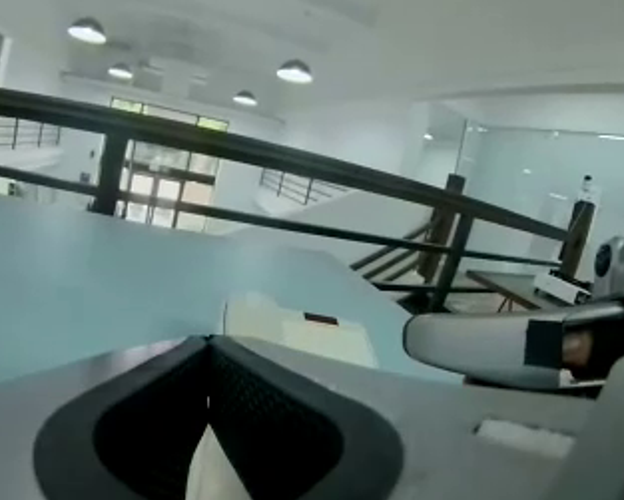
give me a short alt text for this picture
a wrist camera view of a dark gripper above a pale surface, with a railing and a bright white hall behind it.

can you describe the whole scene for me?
a dark gripper with its fingertips together is in the foreground, over a pale surface with a whitish object just beyond it. behind that is a dark railing overlooking a bright, white-walled interior with round ceiling lamps and a tall glass entrance. on the right there's another grey and black device, with a table and a glass wall further back.

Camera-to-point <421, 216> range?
10.8ft

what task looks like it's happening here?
unclear, maybe handling a whitish object

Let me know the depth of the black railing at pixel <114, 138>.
2.0ft

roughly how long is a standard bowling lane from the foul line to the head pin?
it's about 60 feet, or a bit over 18 metres.

